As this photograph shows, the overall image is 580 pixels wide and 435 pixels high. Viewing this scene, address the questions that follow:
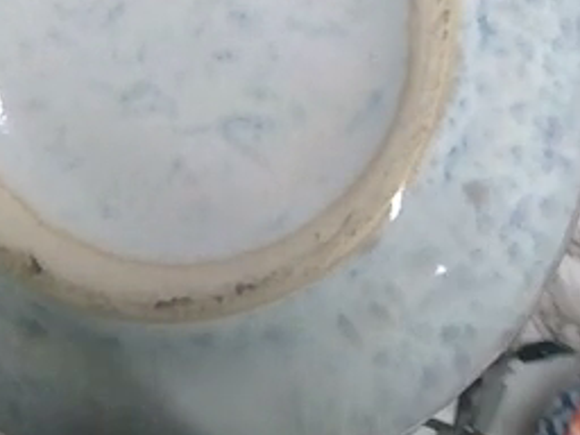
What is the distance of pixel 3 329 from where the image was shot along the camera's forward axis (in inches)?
3.84

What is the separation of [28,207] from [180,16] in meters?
0.026

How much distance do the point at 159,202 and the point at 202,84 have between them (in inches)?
0.54

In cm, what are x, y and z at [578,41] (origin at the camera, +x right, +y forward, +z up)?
(3.4, 11.0, 2.0)

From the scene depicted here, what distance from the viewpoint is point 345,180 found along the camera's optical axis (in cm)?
10.0

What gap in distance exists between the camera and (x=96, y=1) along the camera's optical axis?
9.9 cm

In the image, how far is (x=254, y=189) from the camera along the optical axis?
0.325ft

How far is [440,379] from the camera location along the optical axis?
0.106 metres

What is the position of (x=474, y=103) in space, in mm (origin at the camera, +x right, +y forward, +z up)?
(21, 105, 13)

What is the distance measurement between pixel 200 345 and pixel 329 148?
0.026 metres

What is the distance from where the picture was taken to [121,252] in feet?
0.316

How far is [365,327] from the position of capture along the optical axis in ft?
0.333

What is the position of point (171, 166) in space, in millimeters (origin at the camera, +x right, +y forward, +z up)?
(-13, 99, 5)

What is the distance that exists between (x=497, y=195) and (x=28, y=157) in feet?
0.174

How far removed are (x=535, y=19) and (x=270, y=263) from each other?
1.69 inches

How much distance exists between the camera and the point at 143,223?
0.098 m

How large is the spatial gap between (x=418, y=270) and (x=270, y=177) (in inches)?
0.79

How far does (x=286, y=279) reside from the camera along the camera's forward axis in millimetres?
98
